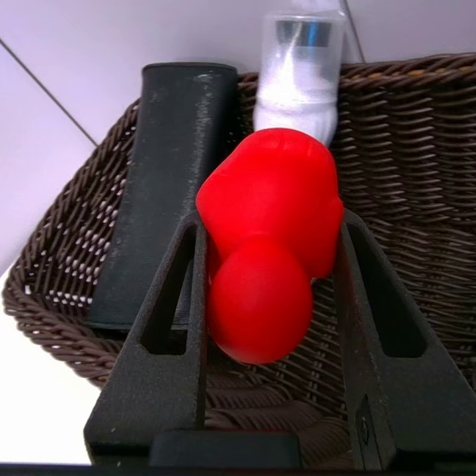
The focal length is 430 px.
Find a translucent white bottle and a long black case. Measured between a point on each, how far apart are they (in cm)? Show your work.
Translucent white bottle: at (298, 72), depth ≈ 20.5 cm
Long black case: at (172, 165), depth ≈ 24.9 cm
Offset across the image ≈ 7.6 cm
Depth offset = 24.9 - 20.5 = 4.4 cm
Straight-line distance = √(offset across the image² + depth offset²) = √(7.6² + 4.4²) = 8.8 cm
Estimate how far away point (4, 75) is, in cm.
46.3
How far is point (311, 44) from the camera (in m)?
0.203
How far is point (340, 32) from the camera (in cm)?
21.3
